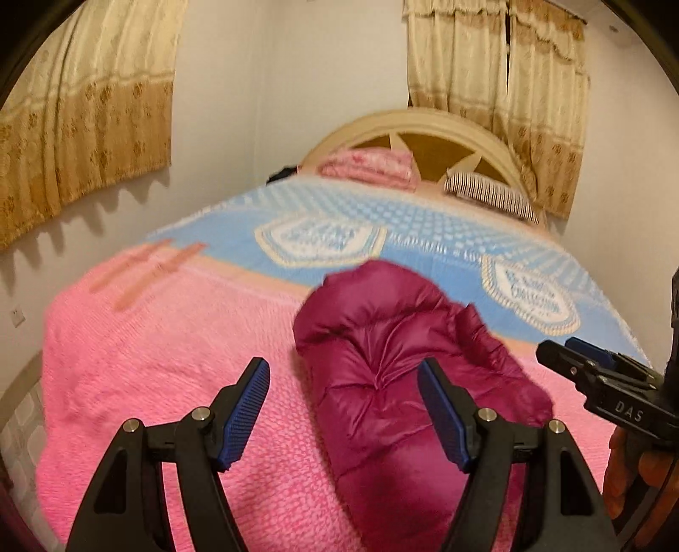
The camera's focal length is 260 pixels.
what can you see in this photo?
a bed with a pink and blue cover, a puffy magenta garment, pillows, a headboard, patterned curtains, black gripper fingers and part of a hand holding another gripper.

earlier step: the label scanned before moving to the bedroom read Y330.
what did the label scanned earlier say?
it said Y330

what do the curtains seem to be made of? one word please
fabric

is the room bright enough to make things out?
yes, the room is lit well enough to see things clearly, though the corners of the image are dark.

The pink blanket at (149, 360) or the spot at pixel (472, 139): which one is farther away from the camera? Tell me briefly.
The more distant is the spot at pixel (472, 139).

